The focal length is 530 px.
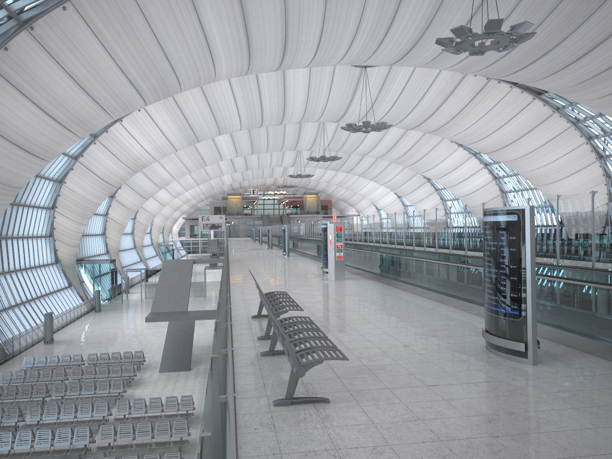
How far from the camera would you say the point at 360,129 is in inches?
1623

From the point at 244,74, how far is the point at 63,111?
10.9 m

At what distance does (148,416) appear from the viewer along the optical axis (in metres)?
18.0

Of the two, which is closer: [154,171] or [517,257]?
[517,257]

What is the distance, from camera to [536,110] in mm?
45200

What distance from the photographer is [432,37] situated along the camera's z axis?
96.1 feet

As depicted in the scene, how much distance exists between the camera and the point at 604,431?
4.20 metres

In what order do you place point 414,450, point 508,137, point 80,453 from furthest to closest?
point 508,137 → point 80,453 → point 414,450

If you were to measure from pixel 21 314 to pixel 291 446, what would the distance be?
34569mm

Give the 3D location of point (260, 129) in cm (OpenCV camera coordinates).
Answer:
(-524, -1141, 6078)

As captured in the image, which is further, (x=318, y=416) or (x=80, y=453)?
(x=80, y=453)

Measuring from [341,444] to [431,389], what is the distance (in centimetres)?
164

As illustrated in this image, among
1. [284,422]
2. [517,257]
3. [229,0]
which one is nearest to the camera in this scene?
[284,422]

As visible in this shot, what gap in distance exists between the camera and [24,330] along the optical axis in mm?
32601

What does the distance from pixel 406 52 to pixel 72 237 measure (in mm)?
31353

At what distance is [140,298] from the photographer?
2091 inches

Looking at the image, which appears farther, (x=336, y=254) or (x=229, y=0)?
(x=229, y=0)

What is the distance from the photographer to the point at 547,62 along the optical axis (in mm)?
31320

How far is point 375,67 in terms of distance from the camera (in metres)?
41.9

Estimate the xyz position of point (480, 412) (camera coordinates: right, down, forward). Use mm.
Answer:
(1553, 1622, 4707)

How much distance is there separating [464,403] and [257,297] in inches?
335

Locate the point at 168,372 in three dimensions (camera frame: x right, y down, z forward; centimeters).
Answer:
(-650, 673, 2503)

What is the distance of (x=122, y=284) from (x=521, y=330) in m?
47.9
